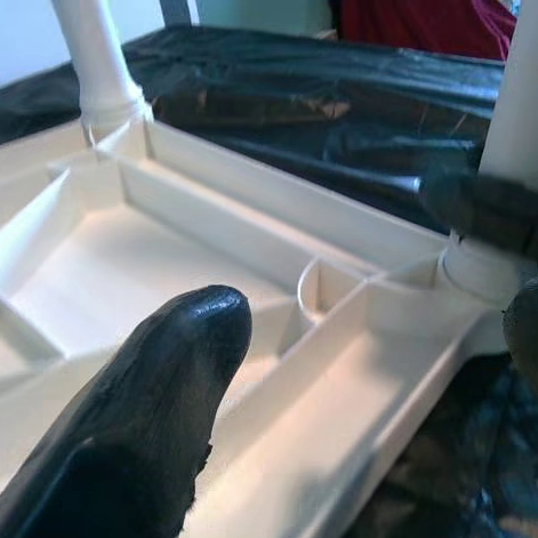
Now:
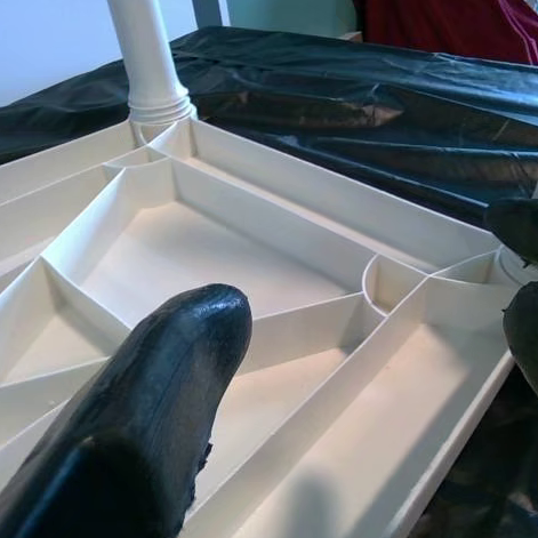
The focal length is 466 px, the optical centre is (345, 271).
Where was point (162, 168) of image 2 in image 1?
[110, 170]
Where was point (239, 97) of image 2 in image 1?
[198, 96]
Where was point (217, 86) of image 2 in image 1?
[178, 84]
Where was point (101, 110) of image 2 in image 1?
[58, 111]
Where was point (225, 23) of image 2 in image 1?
[194, 21]
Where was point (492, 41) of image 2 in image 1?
[466, 37]
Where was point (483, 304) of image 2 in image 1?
[424, 307]
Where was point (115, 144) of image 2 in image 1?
[65, 146]
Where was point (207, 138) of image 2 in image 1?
[161, 139]
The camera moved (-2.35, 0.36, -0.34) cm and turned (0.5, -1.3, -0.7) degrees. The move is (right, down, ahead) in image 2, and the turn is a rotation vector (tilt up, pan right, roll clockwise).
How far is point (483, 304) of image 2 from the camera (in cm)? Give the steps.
Same point in image 1: (424, 307)
Lens distortion: small
With the camera's turn undone = (424, 307) rotated by (-0.5, 1.3, 0.7) degrees = (435, 312)
Parallax in x = 435 - 483 = -48 px
Pixels from centre = 435 - 345 = 90 px
Depth = (focal length · move right - pixels from centre · move ahead) / parallax = (466 · (-2.35) - 90 · (-0.34)) / (-48) = (-1095.1 - (-30.6)) / (-48) = -1064.5 / (-48) = 22.2 cm
